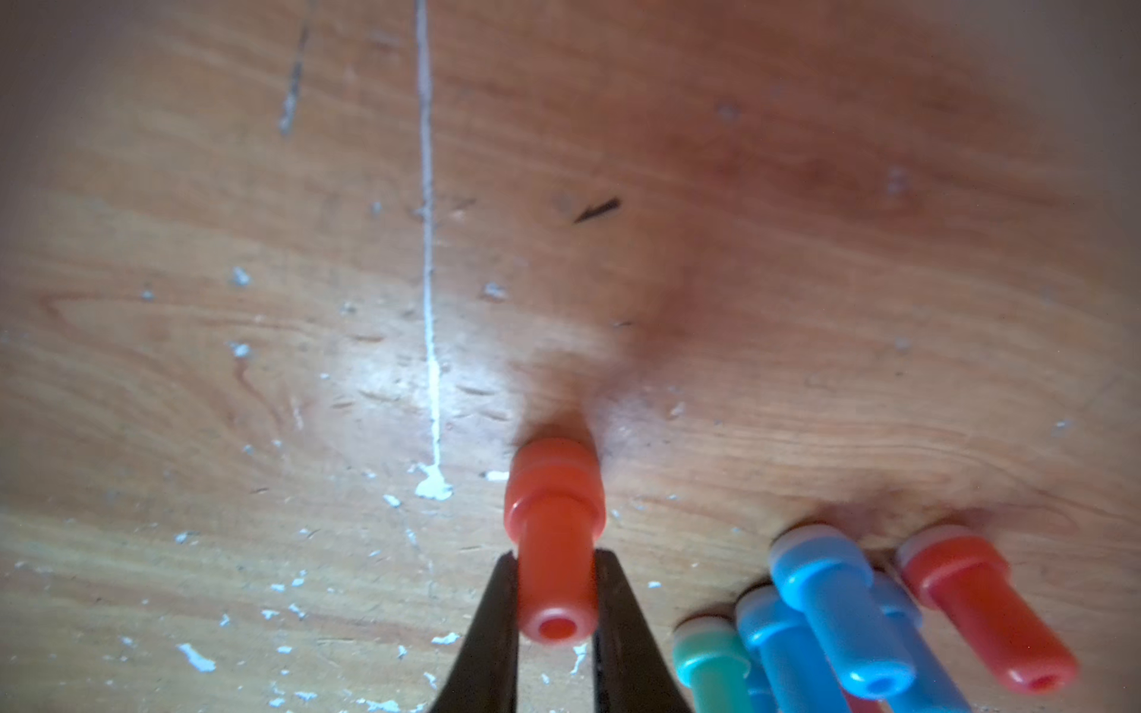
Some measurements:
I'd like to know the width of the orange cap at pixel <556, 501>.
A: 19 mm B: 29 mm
A
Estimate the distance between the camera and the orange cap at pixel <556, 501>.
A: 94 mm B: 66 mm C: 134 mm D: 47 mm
A
